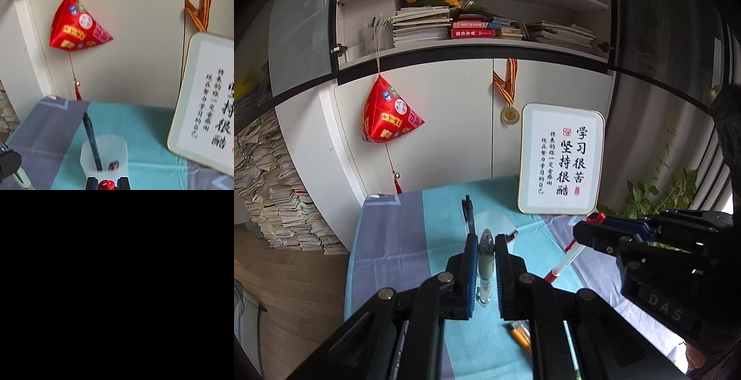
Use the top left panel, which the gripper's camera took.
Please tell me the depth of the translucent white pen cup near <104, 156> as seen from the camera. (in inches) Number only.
11.7
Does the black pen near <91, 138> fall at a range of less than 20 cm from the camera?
nope
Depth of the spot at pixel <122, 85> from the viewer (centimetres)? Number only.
73.5
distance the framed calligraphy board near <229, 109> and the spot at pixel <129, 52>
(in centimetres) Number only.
41.4
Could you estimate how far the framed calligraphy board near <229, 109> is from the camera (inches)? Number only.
12.1
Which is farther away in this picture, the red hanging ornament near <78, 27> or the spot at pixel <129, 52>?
spot at pixel <129, 52>
